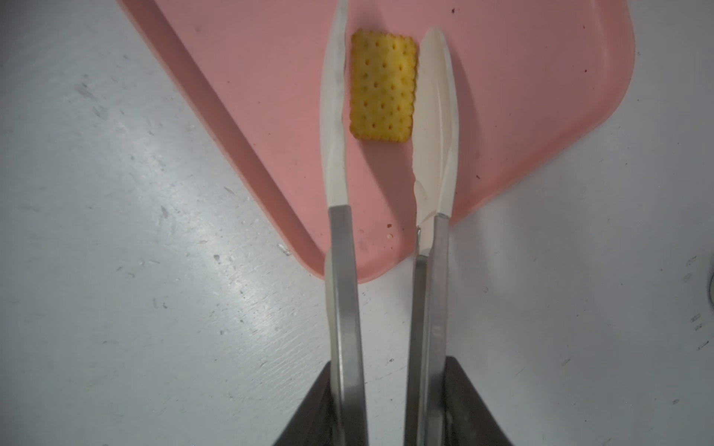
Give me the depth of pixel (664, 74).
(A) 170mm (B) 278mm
(A)
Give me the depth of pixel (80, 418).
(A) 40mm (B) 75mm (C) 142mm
(C)
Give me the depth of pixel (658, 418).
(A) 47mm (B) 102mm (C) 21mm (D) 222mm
(D)
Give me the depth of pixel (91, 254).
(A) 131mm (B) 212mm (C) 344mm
(A)
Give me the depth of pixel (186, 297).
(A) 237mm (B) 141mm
(B)
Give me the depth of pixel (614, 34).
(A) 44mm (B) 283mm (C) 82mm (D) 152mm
(D)
